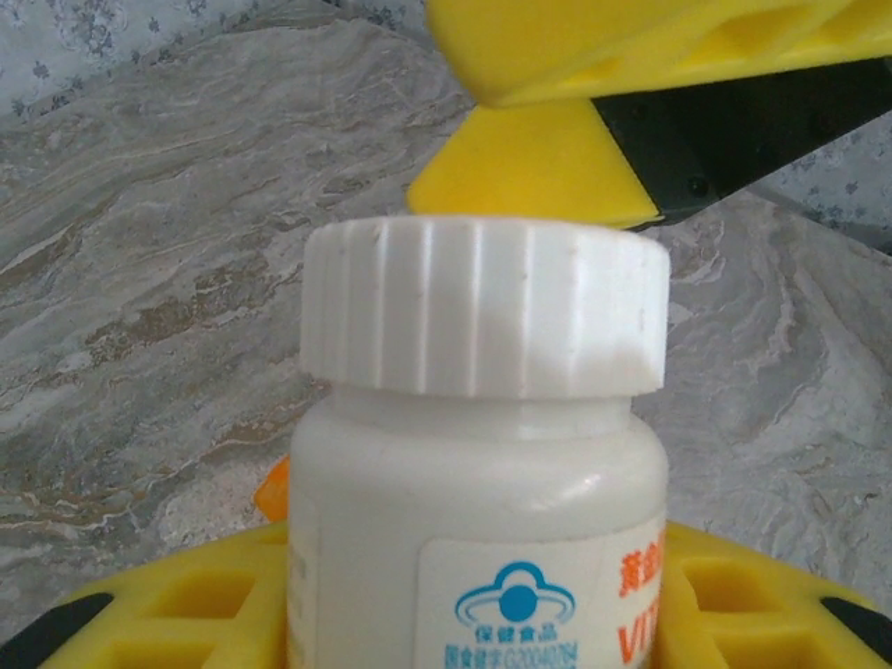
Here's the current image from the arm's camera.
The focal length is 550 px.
Query: Relative to the small white bottle at pixel x=478, y=509, how far left/right, up/down and forward/back is the ribbed white cap at pixel x=425, y=305, using the camera's directions? (in millimetres) Roughly is fine.
Result: left 5 mm, up 20 mm, forward 1 mm
Query: If the fingers spread to 39 mm, is the ribbed white cap at pixel x=425, y=305 too wide for them? (Y/N)
Result: N
